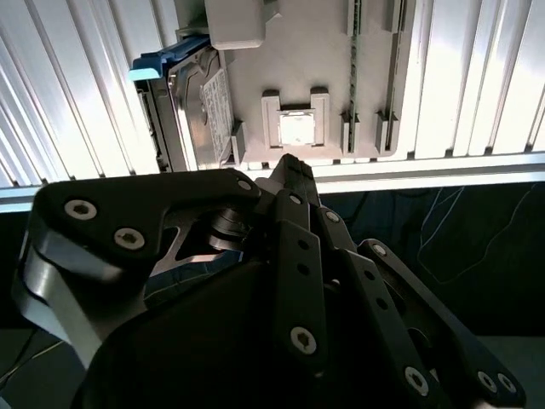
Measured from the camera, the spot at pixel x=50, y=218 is 2.7 inches away.
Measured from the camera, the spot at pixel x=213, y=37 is 7.1 inches away.
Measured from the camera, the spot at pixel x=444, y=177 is 14.7 inches away.
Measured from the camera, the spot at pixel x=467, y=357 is 3.3 inches away.
